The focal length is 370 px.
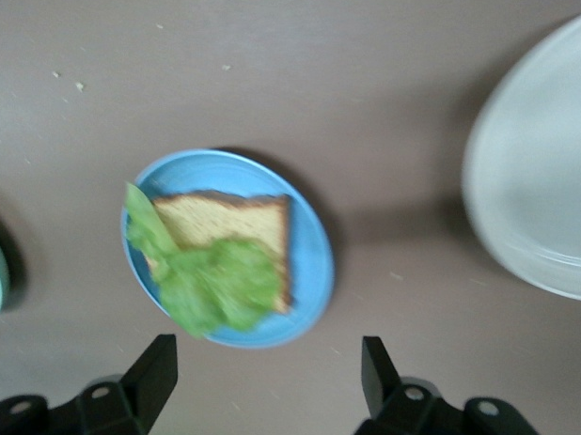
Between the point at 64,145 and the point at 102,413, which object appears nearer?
the point at 102,413

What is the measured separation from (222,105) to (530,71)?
207mm

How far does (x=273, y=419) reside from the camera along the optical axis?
405 millimetres

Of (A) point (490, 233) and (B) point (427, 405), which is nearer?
(B) point (427, 405)

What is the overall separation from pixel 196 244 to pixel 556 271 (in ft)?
0.877

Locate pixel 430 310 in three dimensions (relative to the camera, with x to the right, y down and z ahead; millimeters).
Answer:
(116, 77, 298)

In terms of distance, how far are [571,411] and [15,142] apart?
1.824 feet

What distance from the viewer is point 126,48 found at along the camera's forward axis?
0.285 m

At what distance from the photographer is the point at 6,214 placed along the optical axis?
39.7 cm

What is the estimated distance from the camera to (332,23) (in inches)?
9.34

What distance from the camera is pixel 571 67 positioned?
0.201 metres

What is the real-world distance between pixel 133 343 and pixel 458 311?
35.0 cm

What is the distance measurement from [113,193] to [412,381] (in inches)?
12.48

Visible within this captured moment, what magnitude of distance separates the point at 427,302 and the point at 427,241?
56 millimetres

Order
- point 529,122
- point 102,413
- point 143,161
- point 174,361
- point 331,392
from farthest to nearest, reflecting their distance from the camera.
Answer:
point 331,392 → point 143,161 → point 529,122 → point 174,361 → point 102,413

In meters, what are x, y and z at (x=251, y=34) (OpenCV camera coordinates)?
(-0.027, -0.129, 0.254)

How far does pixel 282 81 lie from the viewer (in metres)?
0.261

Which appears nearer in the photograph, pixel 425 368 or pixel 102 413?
pixel 102 413

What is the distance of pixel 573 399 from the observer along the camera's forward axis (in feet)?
0.960

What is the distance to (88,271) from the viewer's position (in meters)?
0.395

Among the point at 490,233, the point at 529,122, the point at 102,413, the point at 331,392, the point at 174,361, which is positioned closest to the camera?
the point at 102,413

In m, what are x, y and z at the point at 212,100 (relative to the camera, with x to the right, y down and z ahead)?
(-0.060, -0.091, 0.281)

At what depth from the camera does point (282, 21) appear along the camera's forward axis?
0.805 feet
